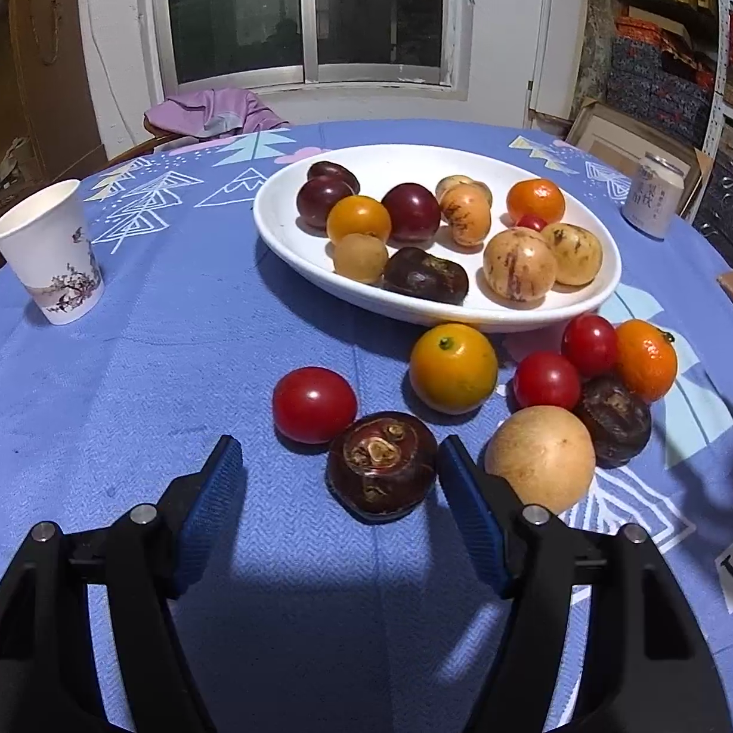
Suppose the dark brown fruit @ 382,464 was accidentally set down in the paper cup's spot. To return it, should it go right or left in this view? right
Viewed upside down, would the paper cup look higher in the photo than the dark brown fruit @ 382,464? no
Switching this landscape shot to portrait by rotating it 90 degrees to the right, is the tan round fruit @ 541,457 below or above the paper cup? below
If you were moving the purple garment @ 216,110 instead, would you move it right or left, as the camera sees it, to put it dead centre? right
